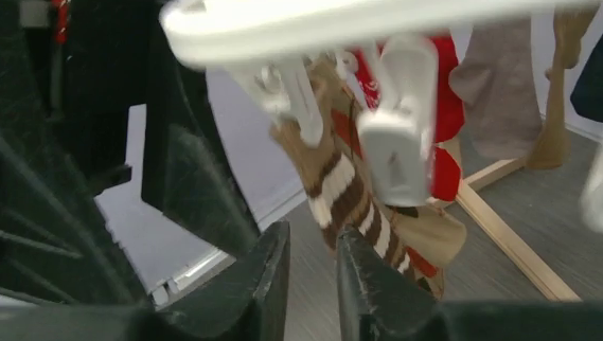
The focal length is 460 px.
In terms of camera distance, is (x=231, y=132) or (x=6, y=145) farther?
(x=231, y=132)

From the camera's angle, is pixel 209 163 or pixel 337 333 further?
pixel 337 333

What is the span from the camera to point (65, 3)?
0.559 ft

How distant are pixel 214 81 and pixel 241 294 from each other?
63.7 cm

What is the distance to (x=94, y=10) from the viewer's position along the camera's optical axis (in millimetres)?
180

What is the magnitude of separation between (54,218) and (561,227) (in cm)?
60.8

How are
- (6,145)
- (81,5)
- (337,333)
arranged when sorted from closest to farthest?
(6,145) → (81,5) → (337,333)

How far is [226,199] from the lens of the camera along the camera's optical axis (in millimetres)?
202

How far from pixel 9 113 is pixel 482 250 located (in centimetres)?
57.6

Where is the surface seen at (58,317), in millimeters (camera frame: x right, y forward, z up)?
(-18, 35, -11)

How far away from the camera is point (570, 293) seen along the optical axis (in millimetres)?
494

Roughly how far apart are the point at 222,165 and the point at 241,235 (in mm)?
32

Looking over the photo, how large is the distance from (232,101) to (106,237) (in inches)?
23.00

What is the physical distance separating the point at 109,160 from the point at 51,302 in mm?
75

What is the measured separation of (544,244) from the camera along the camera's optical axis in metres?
0.578

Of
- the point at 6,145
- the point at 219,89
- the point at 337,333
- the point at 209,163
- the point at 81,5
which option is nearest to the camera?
the point at 6,145

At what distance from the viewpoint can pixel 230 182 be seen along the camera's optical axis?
0.203 m

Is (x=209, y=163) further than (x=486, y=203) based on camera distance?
No

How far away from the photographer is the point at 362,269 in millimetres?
104

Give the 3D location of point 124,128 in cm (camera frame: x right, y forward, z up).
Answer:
(-8.4, 22.1, 2.0)

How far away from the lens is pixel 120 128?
217 millimetres

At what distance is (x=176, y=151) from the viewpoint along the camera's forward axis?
0.210 meters

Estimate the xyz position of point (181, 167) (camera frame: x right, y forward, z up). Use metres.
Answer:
(-0.054, 0.211, 0.001)
